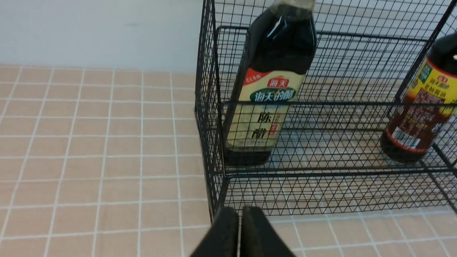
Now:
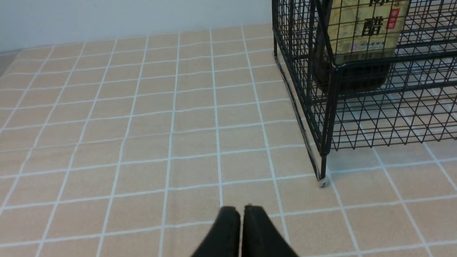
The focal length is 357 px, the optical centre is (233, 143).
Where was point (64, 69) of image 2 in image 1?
[0, 95]
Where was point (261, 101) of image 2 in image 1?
[179, 154]
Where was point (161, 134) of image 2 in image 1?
[93, 179]
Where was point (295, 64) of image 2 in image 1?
[206, 134]
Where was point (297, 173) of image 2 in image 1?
[198, 223]
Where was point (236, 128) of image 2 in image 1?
[157, 179]
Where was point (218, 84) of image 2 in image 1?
[146, 133]
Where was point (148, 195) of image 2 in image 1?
[80, 236]
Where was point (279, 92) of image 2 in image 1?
[194, 147]
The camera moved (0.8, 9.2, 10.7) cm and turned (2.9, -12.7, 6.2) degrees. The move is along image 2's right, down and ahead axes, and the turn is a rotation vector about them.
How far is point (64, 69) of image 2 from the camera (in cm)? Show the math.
Same point in image 1: (0, 95)
Lens distortion: small
Corrected for the turn = (0, 95) rotated by (-2.9, 12.7, -6.2) degrees = (98, 136)
Disparity in y = 136 − 69 = 67 px
Pixels from centre = 136 − 143 = -7 px
Depth = (focal length × move down − pixels from centre × move ahead) ÷ disparity = (357 × 9.2 − (-7) × 10.7) ÷ 67 = (3284.4 − (-74.9)) ÷ 67 = 3359.3 ÷ 67 = 50.1 cm
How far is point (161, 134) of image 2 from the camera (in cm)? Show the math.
Same point in image 1: (93, 179)
Lens distortion: small
Corrected for the turn = (93, 179) rotated by (-2.9, 12.7, -6.2) degrees = (183, 205)
Disparity in y = 205 − 134 = 71 px
Pixels from centre = 205 − 143 = 62 px
Depth = (focal length × move down − pixels from centre × move ahead) ÷ disparity = (357 × 9.2 − 62 × 10.7) ÷ 71 = (3284.4 − 663.4) ÷ 71 = 2621 ÷ 71 = 36.9 cm
